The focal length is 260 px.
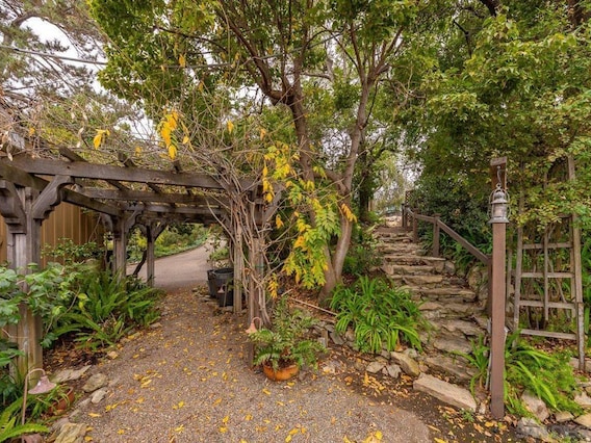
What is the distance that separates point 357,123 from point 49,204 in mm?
3961

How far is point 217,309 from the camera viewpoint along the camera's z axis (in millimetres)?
5032

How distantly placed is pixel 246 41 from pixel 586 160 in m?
3.97

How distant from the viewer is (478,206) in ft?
15.2

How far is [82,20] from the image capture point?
508 centimetres

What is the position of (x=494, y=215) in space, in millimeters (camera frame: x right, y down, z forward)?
(1840, -53, 2340)

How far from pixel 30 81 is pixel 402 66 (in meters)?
5.58

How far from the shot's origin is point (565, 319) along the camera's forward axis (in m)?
2.87

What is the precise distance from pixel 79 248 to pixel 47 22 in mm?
4312

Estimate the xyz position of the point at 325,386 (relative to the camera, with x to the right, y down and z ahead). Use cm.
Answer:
(31, 167, 265)

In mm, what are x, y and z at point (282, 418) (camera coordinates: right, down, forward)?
(-103, 1664, 2237)

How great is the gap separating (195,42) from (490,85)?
12.6 feet

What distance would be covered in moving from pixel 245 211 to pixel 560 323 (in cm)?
381

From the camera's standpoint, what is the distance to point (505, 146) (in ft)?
9.28

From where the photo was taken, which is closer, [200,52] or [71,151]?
[71,151]

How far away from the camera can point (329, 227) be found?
344 cm

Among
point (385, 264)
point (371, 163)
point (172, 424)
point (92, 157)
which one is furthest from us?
point (371, 163)

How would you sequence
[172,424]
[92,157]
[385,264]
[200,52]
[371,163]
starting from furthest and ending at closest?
[371,163] > [385,264] > [200,52] > [92,157] > [172,424]

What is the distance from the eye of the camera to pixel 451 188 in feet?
17.3

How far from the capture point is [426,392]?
2.61m

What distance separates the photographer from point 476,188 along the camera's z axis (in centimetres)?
357

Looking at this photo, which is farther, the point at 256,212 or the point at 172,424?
the point at 256,212

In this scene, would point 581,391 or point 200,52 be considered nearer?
point 581,391
